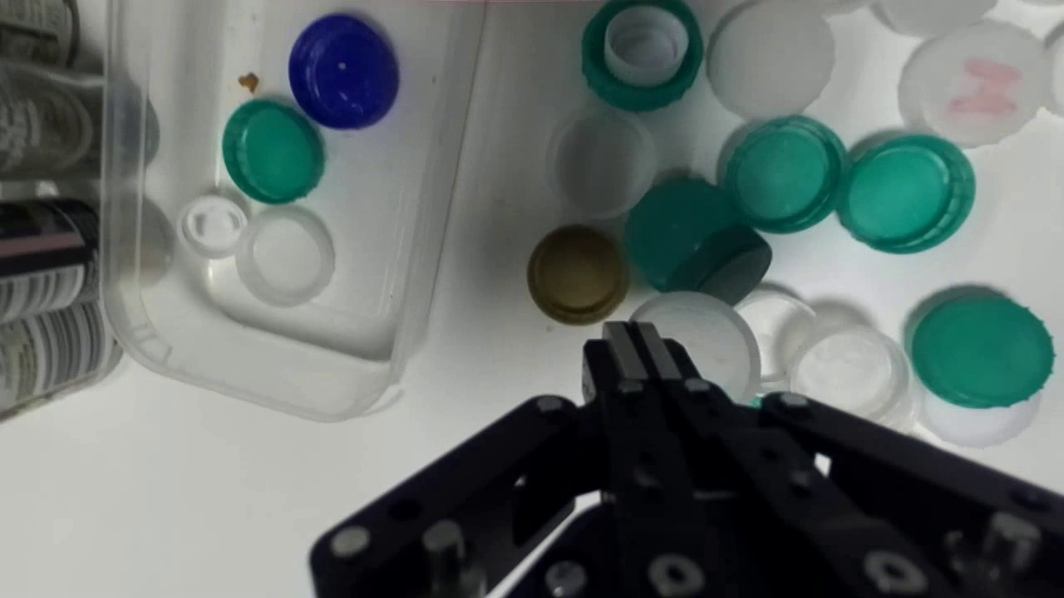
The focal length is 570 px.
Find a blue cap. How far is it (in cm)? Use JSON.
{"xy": [342, 71], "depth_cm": 21.9}
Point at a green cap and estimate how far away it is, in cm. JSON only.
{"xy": [983, 350], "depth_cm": 19.9}
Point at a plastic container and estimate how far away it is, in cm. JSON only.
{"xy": [370, 217], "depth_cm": 23.9}
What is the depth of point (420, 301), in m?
0.24
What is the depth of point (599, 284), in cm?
22.6
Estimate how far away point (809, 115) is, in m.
0.20
